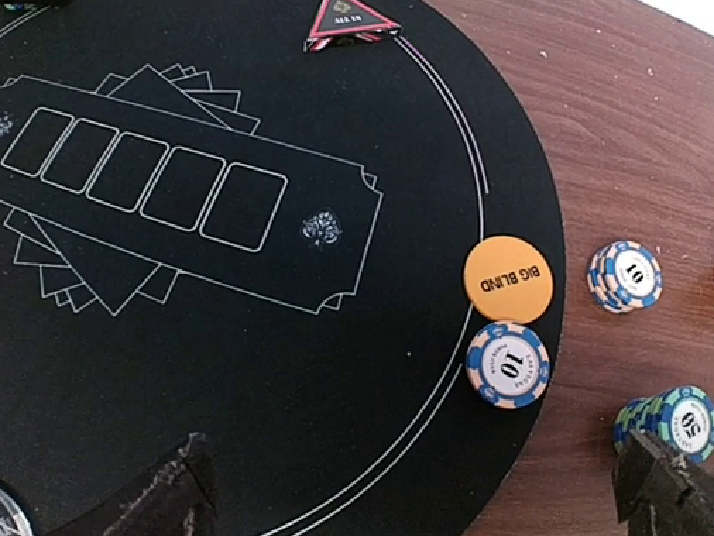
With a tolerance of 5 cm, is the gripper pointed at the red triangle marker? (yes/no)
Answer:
No.
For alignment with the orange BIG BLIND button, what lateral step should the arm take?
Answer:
Right 4.6 cm.
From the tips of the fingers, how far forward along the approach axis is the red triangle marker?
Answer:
26.6 cm.
